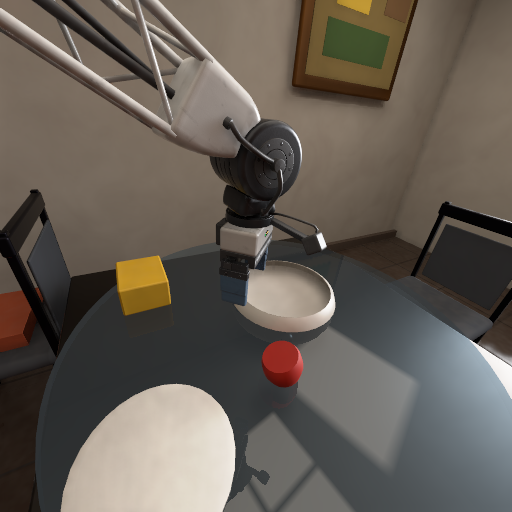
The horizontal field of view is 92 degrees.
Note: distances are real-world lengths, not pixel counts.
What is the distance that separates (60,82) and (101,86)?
1.56 m

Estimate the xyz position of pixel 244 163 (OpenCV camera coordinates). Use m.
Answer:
(-0.012, -0.099, 0.263)

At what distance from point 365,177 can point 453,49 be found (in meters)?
1.37

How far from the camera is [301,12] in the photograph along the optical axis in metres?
1.53

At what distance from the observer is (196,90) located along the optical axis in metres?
0.21

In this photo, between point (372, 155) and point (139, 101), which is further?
point (372, 155)

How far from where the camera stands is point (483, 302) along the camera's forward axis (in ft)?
3.94

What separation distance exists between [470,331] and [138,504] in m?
1.34

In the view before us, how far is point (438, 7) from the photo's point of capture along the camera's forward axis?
204.5cm

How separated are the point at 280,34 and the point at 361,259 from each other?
80.88 inches

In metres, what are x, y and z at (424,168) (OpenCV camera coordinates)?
(1.931, -1.003, 2.806)

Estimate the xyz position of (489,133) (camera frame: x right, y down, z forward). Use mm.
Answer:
(2169, -1138, 2274)

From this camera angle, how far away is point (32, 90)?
3.947ft

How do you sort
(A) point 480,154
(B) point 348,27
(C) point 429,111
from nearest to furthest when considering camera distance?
(B) point 348,27 < (A) point 480,154 < (C) point 429,111

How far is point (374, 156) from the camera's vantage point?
251.6 cm

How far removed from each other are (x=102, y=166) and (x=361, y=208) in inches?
99.21

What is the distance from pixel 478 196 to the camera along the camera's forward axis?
95.47 inches

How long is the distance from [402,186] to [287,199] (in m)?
1.69

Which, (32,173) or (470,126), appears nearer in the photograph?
(32,173)

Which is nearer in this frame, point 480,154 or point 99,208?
point 99,208

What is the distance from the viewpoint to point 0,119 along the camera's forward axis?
3.933 feet

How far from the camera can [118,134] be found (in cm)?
144.3

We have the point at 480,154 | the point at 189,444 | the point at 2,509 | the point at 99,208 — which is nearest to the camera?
the point at 189,444
